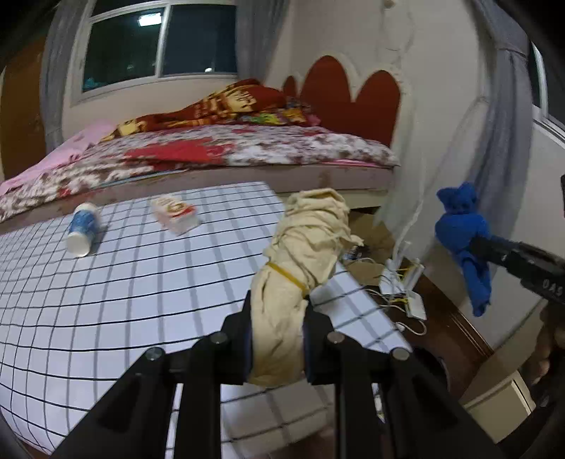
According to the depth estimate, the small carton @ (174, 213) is 350 millimetres from the camera.
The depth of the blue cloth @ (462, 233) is 133 millimetres.
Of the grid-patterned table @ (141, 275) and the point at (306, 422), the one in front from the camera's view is the point at (306, 422).
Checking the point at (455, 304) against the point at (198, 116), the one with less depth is the point at (455, 304).
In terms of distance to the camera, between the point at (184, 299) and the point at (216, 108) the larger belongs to the point at (216, 108).
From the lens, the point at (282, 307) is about 92 millimetres away.
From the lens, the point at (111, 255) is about 289 millimetres away.
